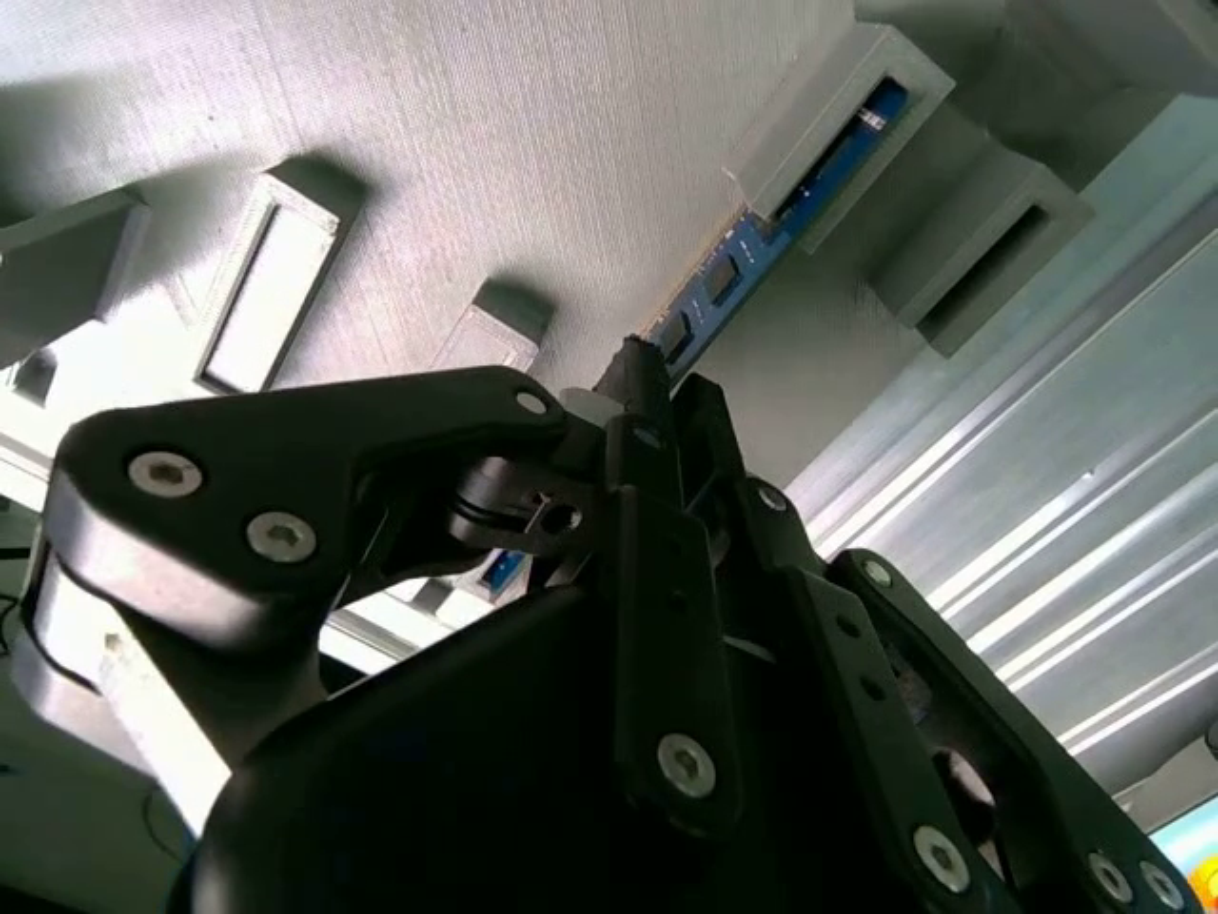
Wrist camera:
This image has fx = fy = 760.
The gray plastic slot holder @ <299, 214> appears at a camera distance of 15.0 centimetres.
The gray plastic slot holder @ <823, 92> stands 2.4 centimetres high.
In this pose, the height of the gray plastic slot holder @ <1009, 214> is 2.5 centimetres.
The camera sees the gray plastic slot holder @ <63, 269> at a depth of 14.9 centimetres.
